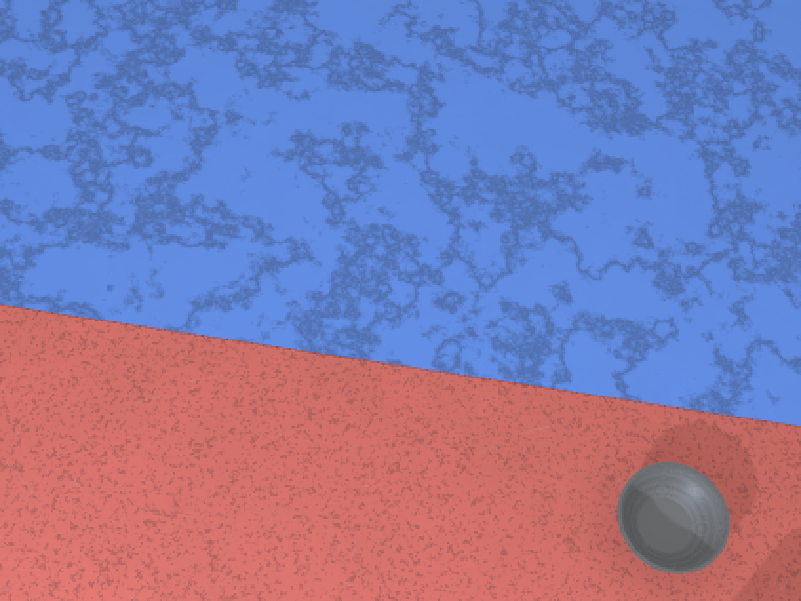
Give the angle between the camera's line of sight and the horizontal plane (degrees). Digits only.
62
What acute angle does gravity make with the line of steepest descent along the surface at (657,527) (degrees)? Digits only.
90
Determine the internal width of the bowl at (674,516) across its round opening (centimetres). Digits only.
8.0
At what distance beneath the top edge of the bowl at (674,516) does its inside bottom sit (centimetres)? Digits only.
2.3
